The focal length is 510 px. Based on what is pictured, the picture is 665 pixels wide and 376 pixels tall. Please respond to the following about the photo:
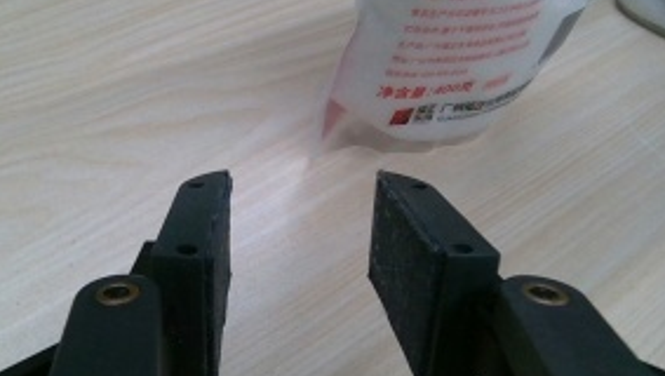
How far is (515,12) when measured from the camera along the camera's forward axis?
174 mm

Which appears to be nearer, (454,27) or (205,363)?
(205,363)

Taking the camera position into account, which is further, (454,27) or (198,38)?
(198,38)

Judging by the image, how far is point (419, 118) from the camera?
0.201 meters

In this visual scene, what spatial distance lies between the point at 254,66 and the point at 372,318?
126mm

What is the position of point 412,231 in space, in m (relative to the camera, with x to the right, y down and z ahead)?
(0.014, 0.008, 0.091)

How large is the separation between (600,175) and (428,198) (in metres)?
0.166

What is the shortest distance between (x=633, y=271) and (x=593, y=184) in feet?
0.138

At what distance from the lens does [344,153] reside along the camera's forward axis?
0.212 metres

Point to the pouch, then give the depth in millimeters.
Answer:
(464, 31), 170 millimeters

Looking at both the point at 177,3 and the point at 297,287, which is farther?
the point at 177,3

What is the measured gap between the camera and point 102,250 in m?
0.160

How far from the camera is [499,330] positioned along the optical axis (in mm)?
78

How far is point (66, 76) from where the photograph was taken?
20.4cm

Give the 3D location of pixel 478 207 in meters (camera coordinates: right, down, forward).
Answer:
(0.056, 0.008, 0.209)

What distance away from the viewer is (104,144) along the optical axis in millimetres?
187

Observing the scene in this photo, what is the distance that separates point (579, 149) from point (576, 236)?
5.2cm

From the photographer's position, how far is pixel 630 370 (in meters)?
0.064
